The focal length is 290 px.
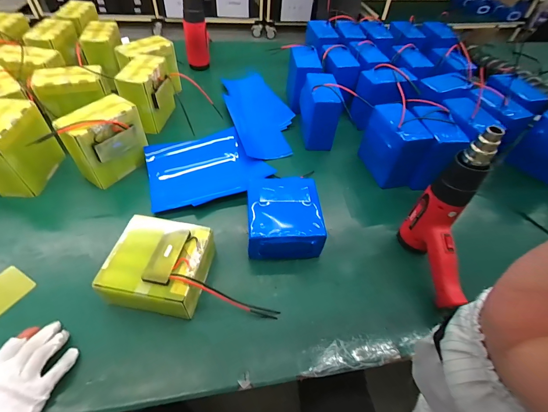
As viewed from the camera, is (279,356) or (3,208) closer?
(279,356)

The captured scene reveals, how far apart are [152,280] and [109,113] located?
0.37 meters

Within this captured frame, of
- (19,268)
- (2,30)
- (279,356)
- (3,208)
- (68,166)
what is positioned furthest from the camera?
(2,30)

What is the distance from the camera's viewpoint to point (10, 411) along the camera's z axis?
0.36 m

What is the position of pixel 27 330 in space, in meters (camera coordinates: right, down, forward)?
(-0.367, 0.185, 0.433)

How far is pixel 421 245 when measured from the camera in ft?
1.81

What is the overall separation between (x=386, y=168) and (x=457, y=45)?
47.1 centimetres

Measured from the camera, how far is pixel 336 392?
0.60m

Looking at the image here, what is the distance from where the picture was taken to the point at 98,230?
1.895 ft

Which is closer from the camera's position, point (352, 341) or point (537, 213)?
point (352, 341)

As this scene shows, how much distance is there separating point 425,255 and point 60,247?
2.277 ft

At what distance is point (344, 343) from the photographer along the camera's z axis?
1.530 feet

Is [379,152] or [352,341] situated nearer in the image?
[352,341]

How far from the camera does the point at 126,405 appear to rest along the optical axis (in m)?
0.40

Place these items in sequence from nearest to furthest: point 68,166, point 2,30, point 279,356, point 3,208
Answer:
point 279,356
point 3,208
point 68,166
point 2,30

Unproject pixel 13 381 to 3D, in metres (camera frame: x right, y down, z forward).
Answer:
(-0.336, 0.226, 0.376)

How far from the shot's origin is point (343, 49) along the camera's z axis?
32.99 inches

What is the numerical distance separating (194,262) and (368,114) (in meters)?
0.51

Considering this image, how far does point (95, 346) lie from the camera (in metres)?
0.44

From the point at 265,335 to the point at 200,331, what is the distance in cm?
10.5

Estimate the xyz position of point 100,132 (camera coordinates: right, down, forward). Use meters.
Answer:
(-0.336, -0.142, 0.564)

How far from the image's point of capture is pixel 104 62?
0.83 meters

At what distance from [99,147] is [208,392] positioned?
48.3 centimetres
